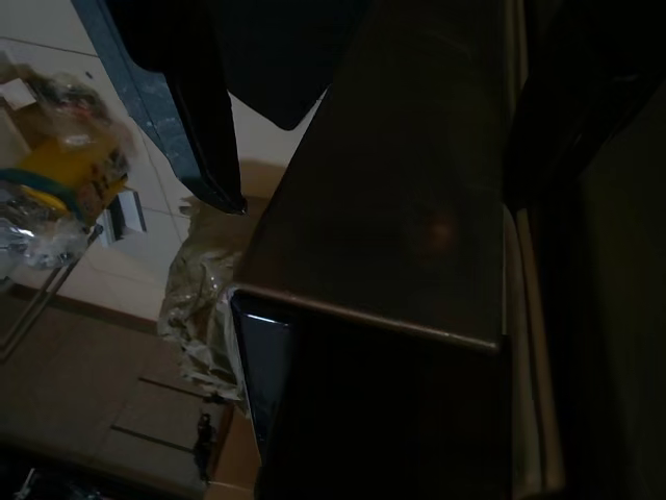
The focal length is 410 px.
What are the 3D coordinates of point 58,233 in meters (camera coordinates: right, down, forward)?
(-0.640, -0.054, 0.953)

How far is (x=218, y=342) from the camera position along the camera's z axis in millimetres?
931

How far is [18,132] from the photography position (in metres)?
1.02

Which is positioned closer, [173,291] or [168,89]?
[168,89]

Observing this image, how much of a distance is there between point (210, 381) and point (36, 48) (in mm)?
850

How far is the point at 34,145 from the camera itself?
3.477ft

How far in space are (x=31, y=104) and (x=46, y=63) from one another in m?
0.12

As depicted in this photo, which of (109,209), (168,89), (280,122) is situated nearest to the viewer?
(168,89)

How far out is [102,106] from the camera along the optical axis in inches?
39.20

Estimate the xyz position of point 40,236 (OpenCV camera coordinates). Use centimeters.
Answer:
(-67.4, -4.6, 93.9)

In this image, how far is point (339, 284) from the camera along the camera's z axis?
0.272 feet

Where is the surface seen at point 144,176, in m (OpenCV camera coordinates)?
(-0.530, -0.225, 1.149)

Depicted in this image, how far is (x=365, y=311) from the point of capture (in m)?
0.08

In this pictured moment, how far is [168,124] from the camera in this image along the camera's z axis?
0.241 feet

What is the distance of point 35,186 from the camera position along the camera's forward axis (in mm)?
937

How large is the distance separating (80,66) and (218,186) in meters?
1.08

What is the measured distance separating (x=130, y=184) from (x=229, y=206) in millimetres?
1232

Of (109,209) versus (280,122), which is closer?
(280,122)

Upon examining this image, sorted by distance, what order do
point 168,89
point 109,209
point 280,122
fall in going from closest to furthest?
point 168,89
point 280,122
point 109,209

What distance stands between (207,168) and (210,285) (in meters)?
0.89

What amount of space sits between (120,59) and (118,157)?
3.862ft

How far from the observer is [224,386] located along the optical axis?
975 millimetres

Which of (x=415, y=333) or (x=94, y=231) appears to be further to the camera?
(x=94, y=231)
